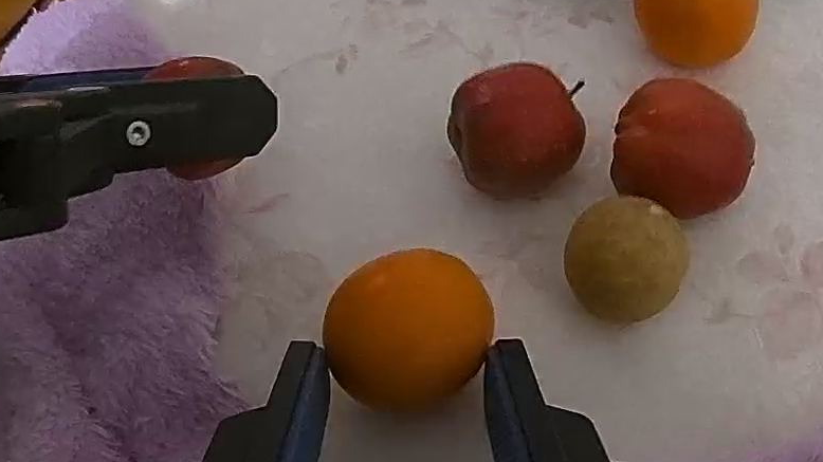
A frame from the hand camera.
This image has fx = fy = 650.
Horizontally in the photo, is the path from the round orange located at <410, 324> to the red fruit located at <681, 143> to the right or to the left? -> right
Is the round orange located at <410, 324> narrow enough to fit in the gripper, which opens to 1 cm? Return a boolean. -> False
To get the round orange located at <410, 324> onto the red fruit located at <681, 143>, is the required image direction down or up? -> up
